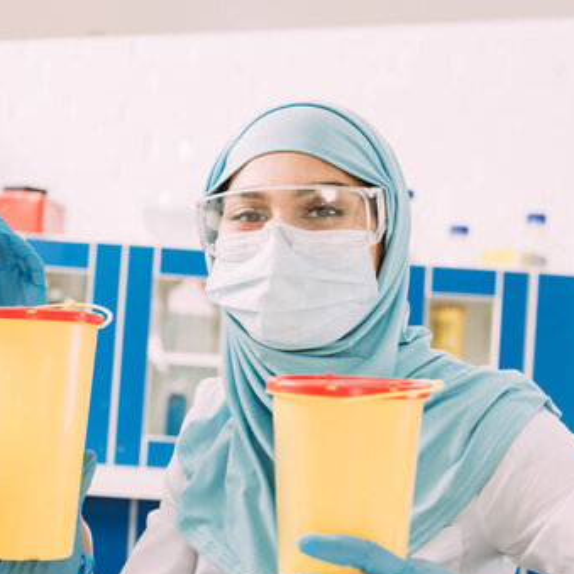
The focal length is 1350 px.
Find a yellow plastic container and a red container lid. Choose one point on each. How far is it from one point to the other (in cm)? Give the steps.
Yellow plastic container: at (342, 469), depth ≈ 94.6 cm
Red container lid: at (351, 386), depth ≈ 93.2 cm
Difference in the image plane ≈ 5.9 cm
Depth difference = 94.6 - 93.2 = 1.4 cm
Distance = √(difference in the image plane² + depth difference²) = √(5.9² + 1.4²) = 6.1 cm
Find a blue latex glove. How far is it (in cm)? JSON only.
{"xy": [26, 573], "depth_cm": 118.0}
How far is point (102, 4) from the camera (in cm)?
81.3
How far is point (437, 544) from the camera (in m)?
1.377
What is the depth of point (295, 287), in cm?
139.6
